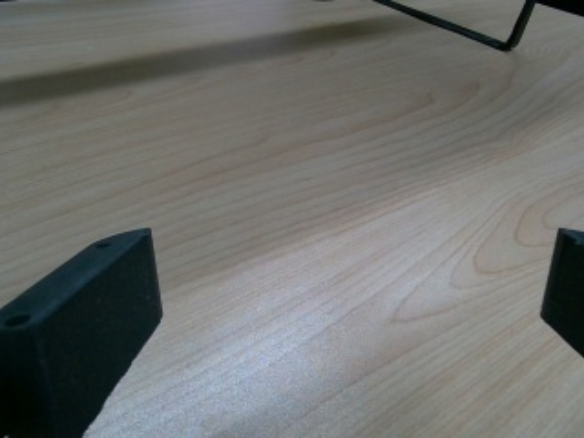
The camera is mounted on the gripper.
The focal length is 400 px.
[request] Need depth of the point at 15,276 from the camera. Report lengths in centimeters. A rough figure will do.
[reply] ~17 cm
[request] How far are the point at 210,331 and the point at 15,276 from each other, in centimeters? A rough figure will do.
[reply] ~9 cm
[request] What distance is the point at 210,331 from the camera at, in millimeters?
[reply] ~151 mm
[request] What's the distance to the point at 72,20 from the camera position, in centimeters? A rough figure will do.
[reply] ~40 cm
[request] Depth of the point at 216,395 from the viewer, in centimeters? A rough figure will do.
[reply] ~13 cm
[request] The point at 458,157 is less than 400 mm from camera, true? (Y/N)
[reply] Y
